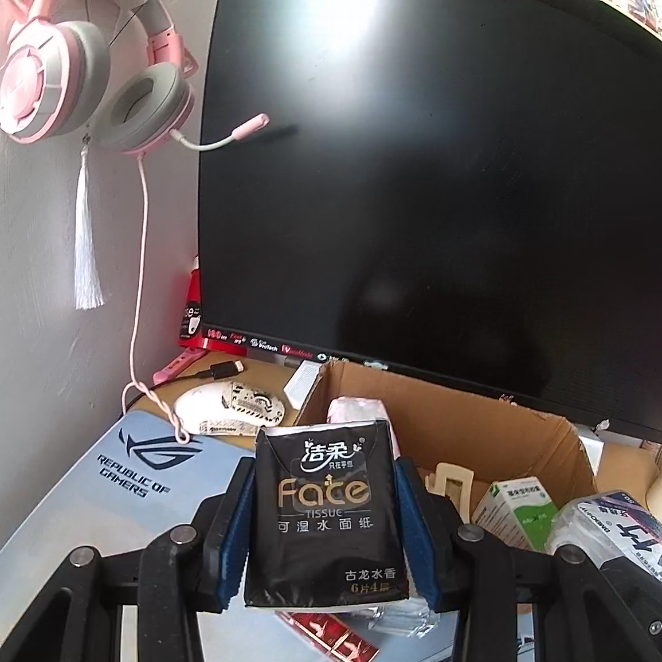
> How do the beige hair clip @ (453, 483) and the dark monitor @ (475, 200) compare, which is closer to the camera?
The dark monitor.
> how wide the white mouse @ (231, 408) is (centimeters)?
Around 5.7 centimeters across.
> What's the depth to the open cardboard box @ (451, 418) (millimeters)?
Approximately 300 millimeters.
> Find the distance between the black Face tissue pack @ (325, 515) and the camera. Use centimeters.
I'd say 10.1 centimeters.
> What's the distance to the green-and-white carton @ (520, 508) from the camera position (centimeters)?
21.7 centimeters or so.
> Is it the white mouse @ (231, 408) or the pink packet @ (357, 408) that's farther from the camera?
The white mouse is farther.
